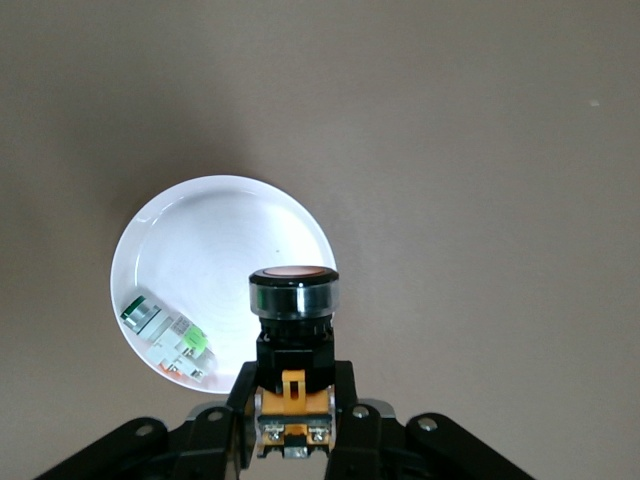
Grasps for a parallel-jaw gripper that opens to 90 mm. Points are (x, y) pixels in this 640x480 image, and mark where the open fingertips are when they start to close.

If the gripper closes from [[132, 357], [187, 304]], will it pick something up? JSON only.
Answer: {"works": true}

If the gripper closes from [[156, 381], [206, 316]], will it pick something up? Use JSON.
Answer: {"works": true}

